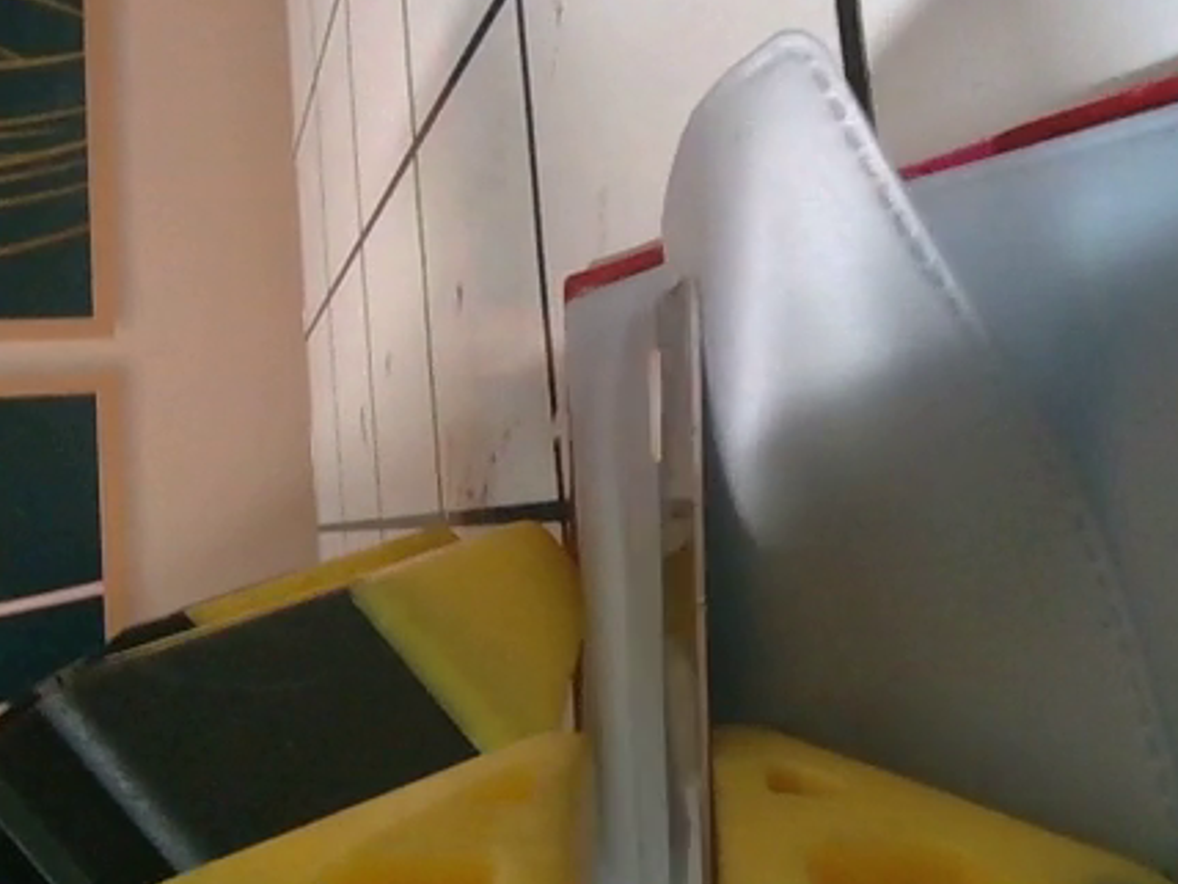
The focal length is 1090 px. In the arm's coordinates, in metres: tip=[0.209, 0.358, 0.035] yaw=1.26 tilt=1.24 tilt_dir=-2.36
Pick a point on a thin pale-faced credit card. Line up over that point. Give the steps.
Thin pale-faced credit card: at (678, 623)
Spot straight below the gripper: (896, 746)
Error right in the image ~ -0.007 m
Error up in the image ~ 0.012 m
Image right, in the arm's axes = (cos(yaw), sin(yaw)) = (cos(1.26), sin(1.26)) = (0.306, 0.952)
Image up, in the arm's axes = (-sin(yaw), cos(yaw)) = (-0.952, 0.306)
Move = error right * image right + error up * image up = -0.007 * (0.306, 0.952) + 0.012 * (-0.952, 0.306) = (-0.014, -0.003) m
Goal = tip + move = (0.209, 0.358) + (-0.014, -0.003) = (0.195, 0.355) m
Distance to move = sqrt((-0.014)**2 + (-0.003)**2) = 0.014 m
Lined up before the move (within 0.02 m)? 0.014 < 0.02, so yes
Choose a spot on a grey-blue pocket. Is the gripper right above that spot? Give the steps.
Grey-blue pocket: at (1066, 430)
Spot straight below the gripper: (896, 746)
Error right in the image ~ 0.026 m
Error up in the image ~ 0.031 m
Image right, in the arm's axes = (cos(yaw), sin(yaw)) = (cos(1.26), sin(1.26)) = (0.306, 0.952)
Image up, in the arm's axes = (-sin(yaw), cos(yaw)) = (-0.952, 0.306)
Move = error right * image right + error up * image up = 0.026 * (0.306, 0.952) + 0.031 * (-0.952, 0.306) = (-0.022, 0.034) m
Goal = tip + move = (0.209, 0.358) + (-0.022, 0.034) = (0.187, 0.392) m
Distance to move = sqrt((-0.022)**2 + 0.034**2) = 0.040 m
Lined up (within 0.02 m)? 0.040 >= 0.02, so no
